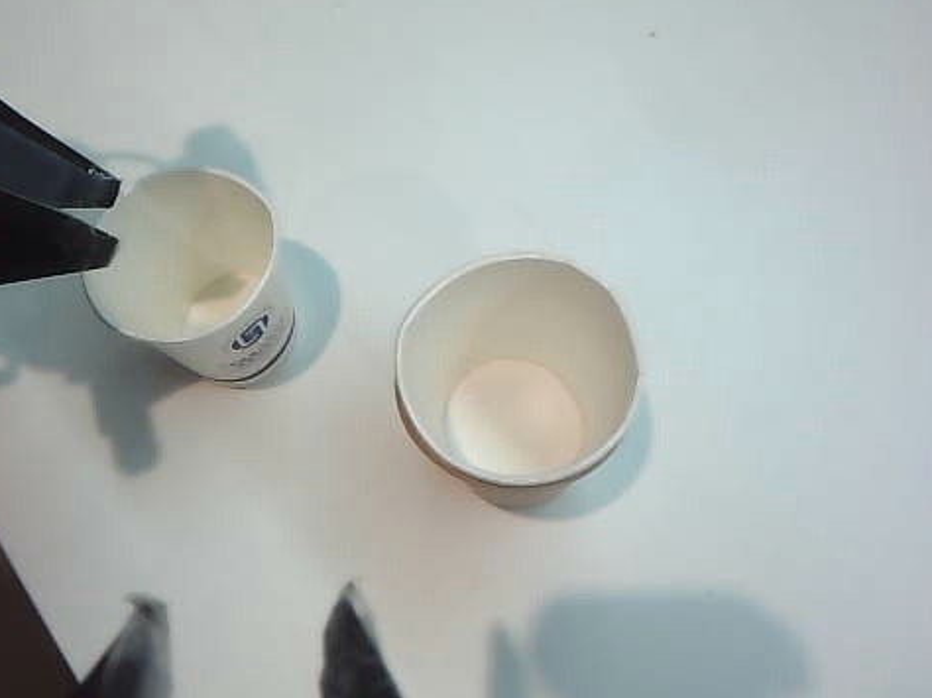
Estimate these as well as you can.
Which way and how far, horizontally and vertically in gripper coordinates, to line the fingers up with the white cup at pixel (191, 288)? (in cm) Left 6.2 centimeters, down 14.2 centimeters.
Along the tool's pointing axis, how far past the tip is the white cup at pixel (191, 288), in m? 0.274 meters.
